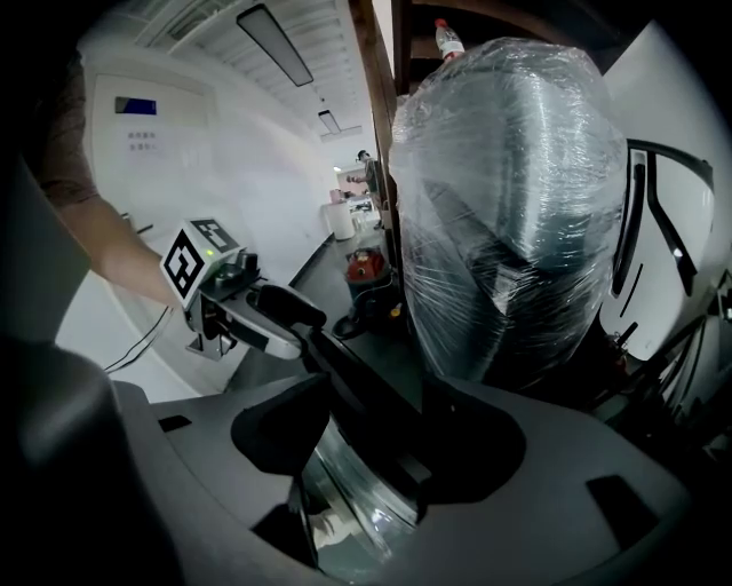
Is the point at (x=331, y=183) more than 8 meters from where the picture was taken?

No

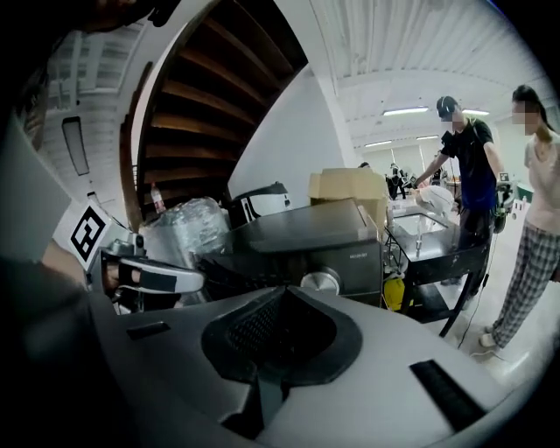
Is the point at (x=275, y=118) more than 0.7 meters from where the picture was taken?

Yes

